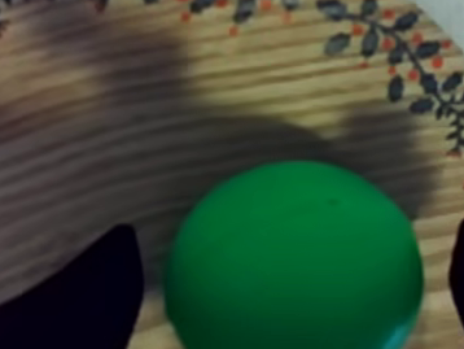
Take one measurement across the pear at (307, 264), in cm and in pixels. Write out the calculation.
Actual span: about 6.2 cm
Endpoints: (168, 268), (422, 262)
Span in the image = sqrt((422 - 168)^2 + (268 - 262)^2) = 254 px
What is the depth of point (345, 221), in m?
0.113
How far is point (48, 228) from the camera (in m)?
0.151
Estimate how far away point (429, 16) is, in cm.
16.7
